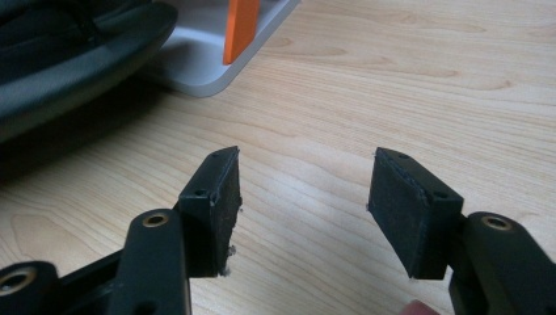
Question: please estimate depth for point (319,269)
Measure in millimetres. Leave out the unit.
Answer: 144

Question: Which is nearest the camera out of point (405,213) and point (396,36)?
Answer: point (405,213)

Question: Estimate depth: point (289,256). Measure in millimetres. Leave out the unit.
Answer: 149

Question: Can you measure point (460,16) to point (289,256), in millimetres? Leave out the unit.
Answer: 246

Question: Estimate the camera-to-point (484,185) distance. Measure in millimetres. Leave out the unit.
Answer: 157

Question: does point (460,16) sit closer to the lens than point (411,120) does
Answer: nope

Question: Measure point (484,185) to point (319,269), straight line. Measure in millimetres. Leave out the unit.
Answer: 103

